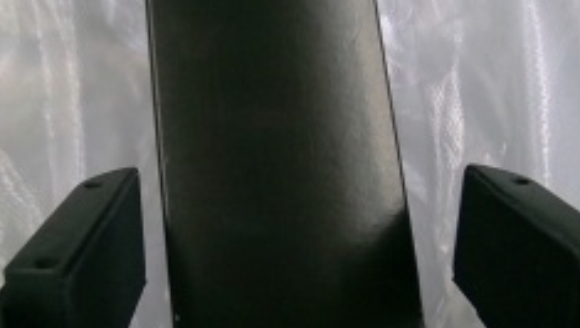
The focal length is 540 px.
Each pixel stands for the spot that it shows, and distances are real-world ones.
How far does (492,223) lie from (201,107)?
56 millimetres

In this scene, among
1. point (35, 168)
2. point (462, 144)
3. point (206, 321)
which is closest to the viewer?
point (206, 321)

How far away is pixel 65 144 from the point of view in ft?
0.46

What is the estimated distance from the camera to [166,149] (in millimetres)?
96

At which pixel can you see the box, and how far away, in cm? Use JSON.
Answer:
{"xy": [277, 117], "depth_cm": 10.6}

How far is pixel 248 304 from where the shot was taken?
0.10 metres

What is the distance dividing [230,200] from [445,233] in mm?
80

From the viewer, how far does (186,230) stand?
0.10 m

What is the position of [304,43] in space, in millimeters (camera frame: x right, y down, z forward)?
(3, -25, 110)

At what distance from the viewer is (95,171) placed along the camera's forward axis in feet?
0.47

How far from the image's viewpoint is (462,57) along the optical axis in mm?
169

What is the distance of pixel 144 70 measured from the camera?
0.15 metres

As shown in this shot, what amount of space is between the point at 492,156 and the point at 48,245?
0.438 feet

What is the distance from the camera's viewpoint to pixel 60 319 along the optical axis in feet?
0.21

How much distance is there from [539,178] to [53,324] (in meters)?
0.14

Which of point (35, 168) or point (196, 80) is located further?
point (35, 168)

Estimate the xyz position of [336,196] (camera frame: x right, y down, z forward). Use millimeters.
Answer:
(9, 6, 106)

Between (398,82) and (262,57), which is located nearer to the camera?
(262,57)
